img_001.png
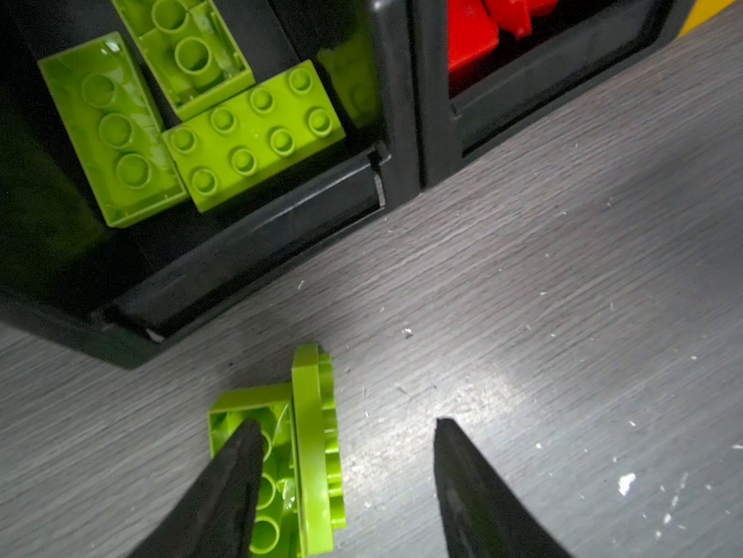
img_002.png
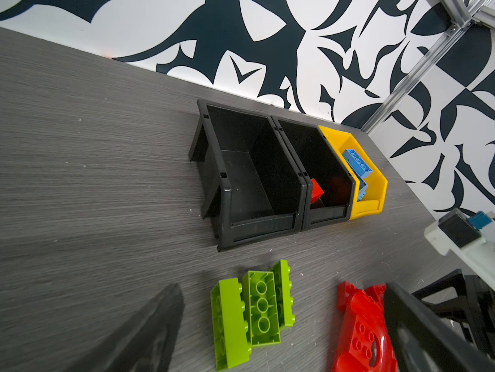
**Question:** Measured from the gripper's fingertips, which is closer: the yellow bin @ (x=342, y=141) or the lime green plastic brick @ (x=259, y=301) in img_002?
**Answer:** The lime green plastic brick.

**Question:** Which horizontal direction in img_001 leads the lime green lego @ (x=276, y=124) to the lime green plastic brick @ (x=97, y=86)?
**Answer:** Left.

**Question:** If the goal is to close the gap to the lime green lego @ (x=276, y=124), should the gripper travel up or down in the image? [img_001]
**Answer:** Up.

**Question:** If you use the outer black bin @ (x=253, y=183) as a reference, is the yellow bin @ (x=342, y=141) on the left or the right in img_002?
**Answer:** Right.

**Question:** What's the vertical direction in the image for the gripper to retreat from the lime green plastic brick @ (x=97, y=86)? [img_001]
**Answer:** Down.

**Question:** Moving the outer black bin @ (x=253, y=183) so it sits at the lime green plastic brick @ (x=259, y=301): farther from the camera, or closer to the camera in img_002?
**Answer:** Closer.

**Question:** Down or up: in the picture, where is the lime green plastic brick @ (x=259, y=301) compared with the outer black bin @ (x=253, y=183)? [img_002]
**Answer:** Down.

